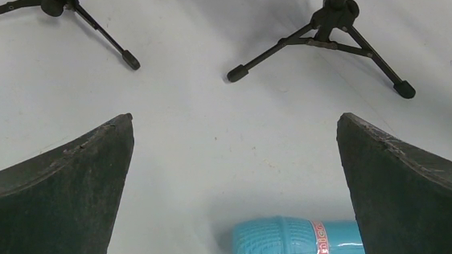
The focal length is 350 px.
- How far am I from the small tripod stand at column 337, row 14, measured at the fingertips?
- 23.8 centimeters
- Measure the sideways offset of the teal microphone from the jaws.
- 3.2 centimeters right
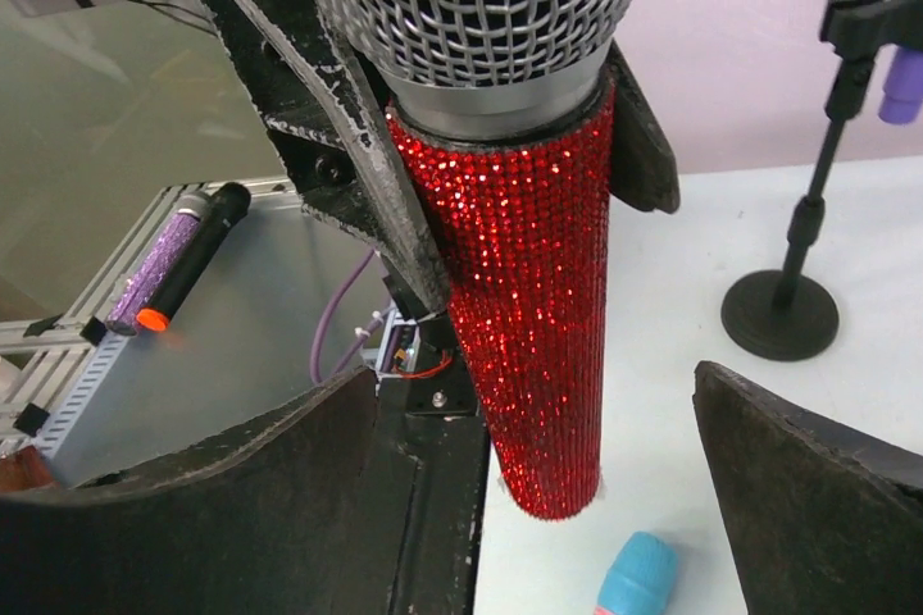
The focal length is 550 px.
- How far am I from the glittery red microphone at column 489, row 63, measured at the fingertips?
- 9.3 centimeters
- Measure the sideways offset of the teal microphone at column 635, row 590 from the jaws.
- 6.9 centimeters right
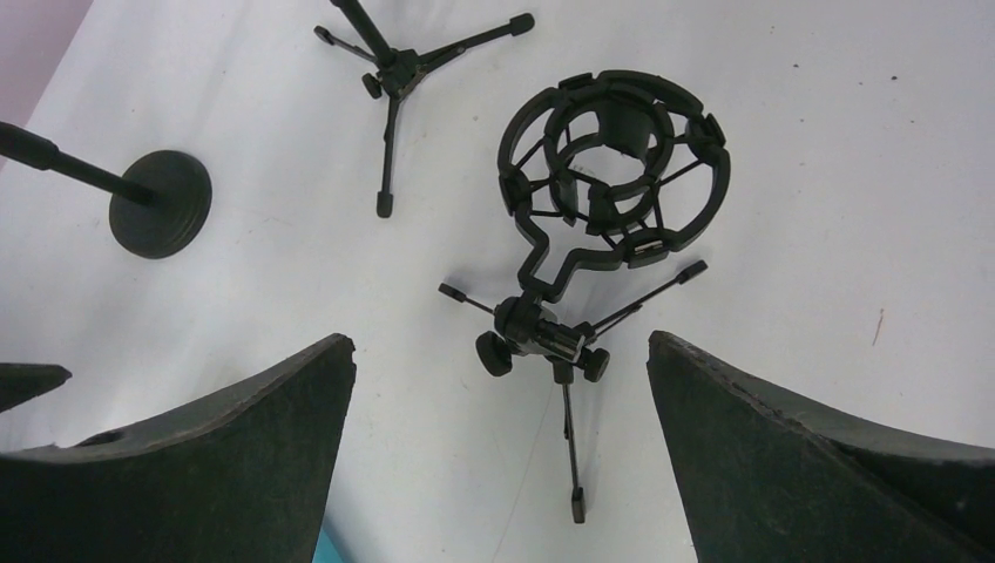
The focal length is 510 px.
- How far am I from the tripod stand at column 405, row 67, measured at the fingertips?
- 34.5 centimeters
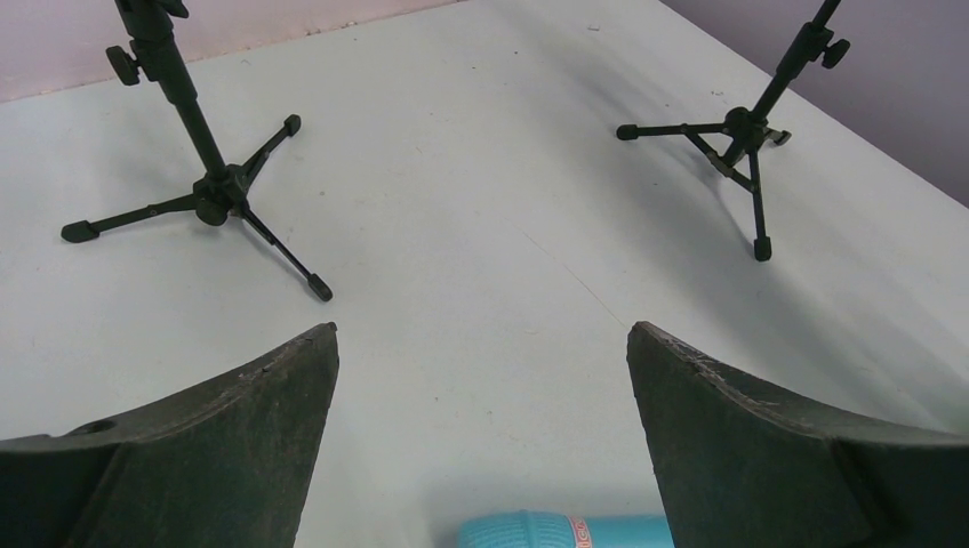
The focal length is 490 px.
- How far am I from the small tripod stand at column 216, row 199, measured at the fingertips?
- 32.3 centimeters
